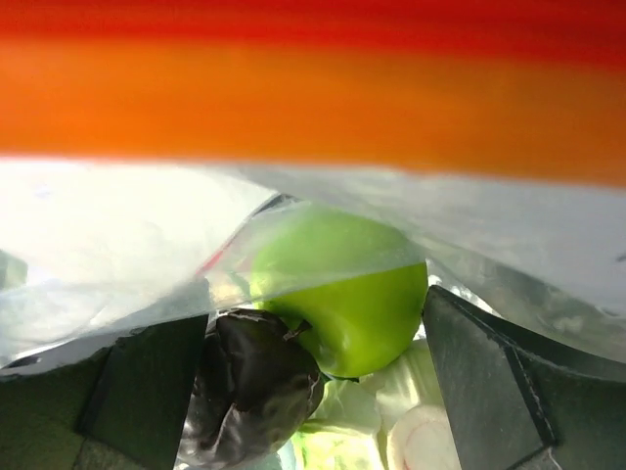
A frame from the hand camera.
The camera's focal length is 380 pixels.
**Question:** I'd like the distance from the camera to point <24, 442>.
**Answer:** It's about 6.0 centimeters away.

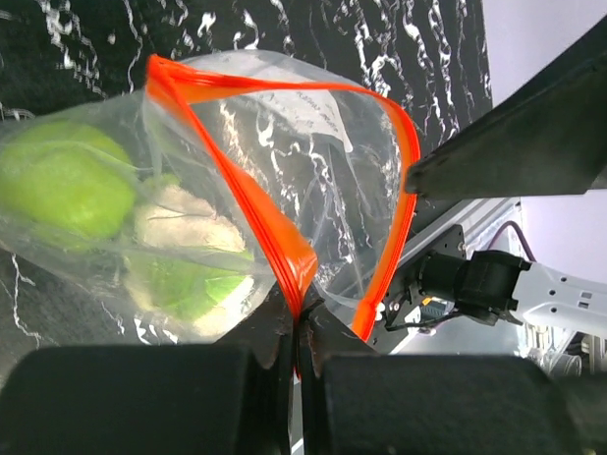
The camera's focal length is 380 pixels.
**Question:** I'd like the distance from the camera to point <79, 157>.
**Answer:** It's about 28.3 centimeters away.

